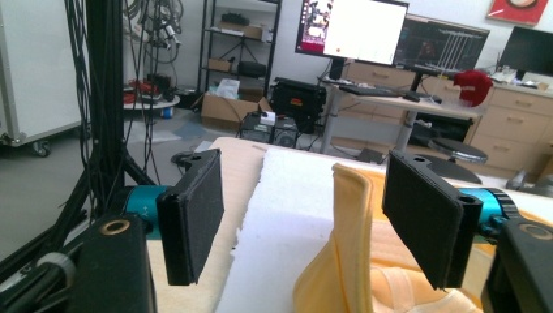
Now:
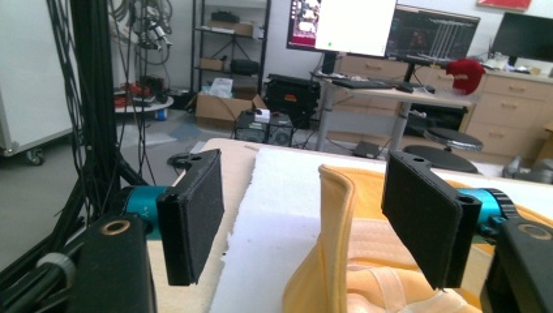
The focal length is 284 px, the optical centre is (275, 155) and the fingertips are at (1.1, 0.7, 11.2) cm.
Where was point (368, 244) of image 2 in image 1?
[377, 245]
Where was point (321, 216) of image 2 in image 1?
[334, 213]
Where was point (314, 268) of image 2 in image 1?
[328, 263]
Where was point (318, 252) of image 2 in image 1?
[332, 249]
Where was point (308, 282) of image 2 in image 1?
[321, 277]
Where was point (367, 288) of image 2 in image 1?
[376, 288]
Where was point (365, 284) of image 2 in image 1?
[375, 284]
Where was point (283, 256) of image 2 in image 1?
[292, 253]
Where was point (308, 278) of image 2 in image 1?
[321, 273]
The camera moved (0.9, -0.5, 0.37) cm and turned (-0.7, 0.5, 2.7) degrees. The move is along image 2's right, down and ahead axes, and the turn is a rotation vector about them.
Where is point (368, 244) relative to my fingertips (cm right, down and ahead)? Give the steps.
Match in image 1: (377, 245)
Lens distortion: small
Without the rotation = (377, 245) rotated by (0.7, -0.5, -2.7) degrees = (378, 236)
Disparity in x = 378 - 368 = 10 px
Pixels from centre = 378 - 275 = 103 px
Depth = (focal length × move right - pixels from centre × move ahead) / disparity = (284 × 0.9 - 103 × 0.37) / 10 = (255.6 - 38.11) / 10 = 217.49 / 10 = 21.7 cm
Right of the camera = (x - centre x) × depth / focal length = (368 - 275) × 21.7 / 284 = 7.1 cm
Down from the camera = (y - centre y) × depth / focal length = (244 - 155) × 21.7 / 284 = 6.8 cm
From the fingertips = (right, down, depth) - fingertips = (7.1, 6.8, 21.7) - (1.1, 0.7, 11.2) = (6.0, 6.1, 10.5) cm
Between the fingers? no
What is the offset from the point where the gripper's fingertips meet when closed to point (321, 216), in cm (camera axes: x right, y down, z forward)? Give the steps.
Match in image 1: (334, 213)
Lens distortion: small
Without the rotation = (334, 213) rotated by (0.7, -0.5, -2.7) degrees = (334, 207)
Disparity in x = 334 - 321 = 13 px
Pixels from centre = 334 - 275 = 59 px
Depth = (focal length × move right - pixels from centre × move ahead) / disparity = (284 × 0.9 - 59 × 0.37) / 13 = (255.6 - 21.83) / 13 = 233.77 / 13 = 18.0 cm
Right of the camera = (x - centre x) × depth / focal length = (321 - 275) × 18.0 / 284 = 2.9 cm
Down from the camera = (y - centre y) × depth / focal length = (216 - 155) × 18.0 / 284 = 3.9 cm
From the fingertips = (right, down, depth) - fingertips = (2.9, 3.9, 18.0) - (1.1, 0.7, 11.2) = (1.8, 3.2, 6.8) cm
Between the fingers? no
